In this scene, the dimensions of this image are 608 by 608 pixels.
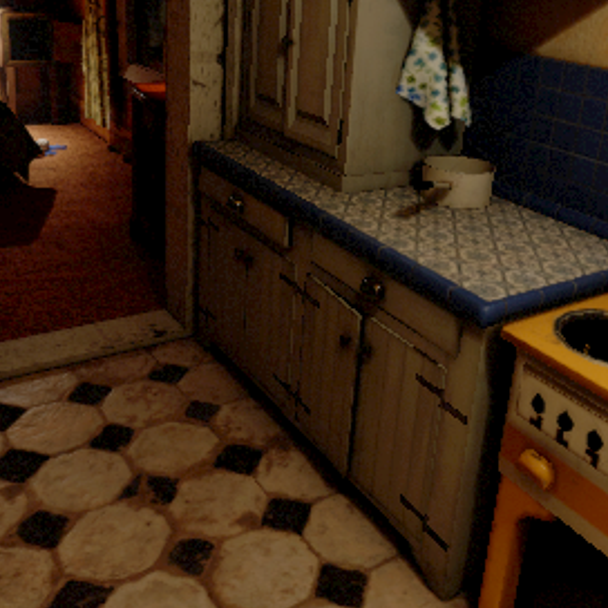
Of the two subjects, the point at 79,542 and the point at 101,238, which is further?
the point at 101,238

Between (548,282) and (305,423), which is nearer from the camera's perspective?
(548,282)

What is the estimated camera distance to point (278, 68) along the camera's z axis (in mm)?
2305

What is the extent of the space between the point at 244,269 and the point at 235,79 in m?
0.71

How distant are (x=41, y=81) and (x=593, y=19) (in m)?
5.45

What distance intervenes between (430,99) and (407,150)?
0.21 meters

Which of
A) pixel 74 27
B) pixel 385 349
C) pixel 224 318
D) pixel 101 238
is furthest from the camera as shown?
pixel 74 27

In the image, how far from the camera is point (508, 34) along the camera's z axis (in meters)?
2.08

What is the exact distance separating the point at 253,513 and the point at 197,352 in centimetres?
90

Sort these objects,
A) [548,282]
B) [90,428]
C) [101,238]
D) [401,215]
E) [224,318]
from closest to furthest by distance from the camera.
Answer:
[548,282] → [401,215] → [90,428] → [224,318] → [101,238]

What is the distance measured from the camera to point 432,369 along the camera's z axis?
5.53 feet

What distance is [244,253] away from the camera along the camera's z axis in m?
2.43

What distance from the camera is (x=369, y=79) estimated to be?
201cm

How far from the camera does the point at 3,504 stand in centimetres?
212

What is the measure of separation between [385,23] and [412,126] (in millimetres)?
342

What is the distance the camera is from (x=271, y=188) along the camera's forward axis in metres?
2.14

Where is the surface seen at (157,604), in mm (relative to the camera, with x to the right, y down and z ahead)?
(-327, 683, 1834)

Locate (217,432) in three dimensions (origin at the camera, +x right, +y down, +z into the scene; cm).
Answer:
(-26, 39, 243)

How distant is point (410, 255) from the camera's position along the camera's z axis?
66.7 inches

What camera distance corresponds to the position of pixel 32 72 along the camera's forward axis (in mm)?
6200

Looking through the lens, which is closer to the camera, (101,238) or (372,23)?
(372,23)

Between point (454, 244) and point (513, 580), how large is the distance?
787 mm

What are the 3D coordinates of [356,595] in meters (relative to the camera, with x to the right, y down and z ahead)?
(0.14, 0.70, 1.86)
